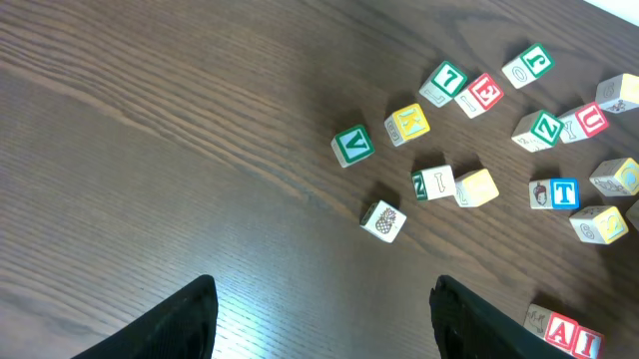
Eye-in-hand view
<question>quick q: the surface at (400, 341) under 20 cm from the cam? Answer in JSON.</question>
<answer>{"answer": false}</answer>
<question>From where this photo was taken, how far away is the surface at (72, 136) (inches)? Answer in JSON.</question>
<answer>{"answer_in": 12.4}</answer>
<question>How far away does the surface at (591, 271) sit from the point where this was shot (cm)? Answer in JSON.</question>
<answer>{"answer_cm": 35.2}</answer>
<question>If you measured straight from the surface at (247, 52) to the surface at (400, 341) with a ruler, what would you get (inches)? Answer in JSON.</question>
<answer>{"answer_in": 13.3}</answer>
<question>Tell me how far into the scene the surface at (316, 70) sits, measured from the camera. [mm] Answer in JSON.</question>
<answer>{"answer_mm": 344}</answer>
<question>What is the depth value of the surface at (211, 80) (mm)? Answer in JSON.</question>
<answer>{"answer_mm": 333}</answer>
